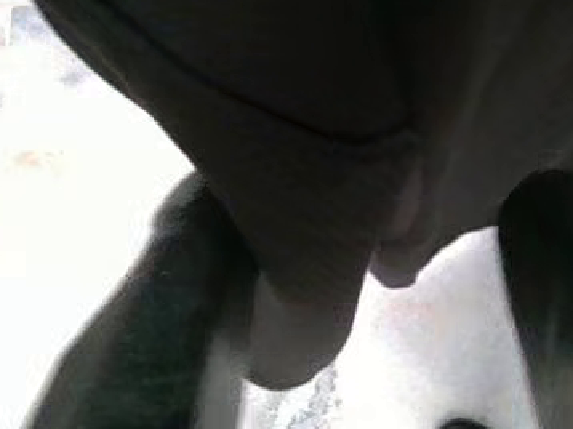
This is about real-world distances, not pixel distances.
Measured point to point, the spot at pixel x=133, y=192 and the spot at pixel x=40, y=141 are 5.4 inches apart.
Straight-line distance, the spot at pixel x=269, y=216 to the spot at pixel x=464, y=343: 24.4 inches.
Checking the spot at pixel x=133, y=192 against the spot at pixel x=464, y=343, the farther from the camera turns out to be the spot at pixel x=133, y=192.
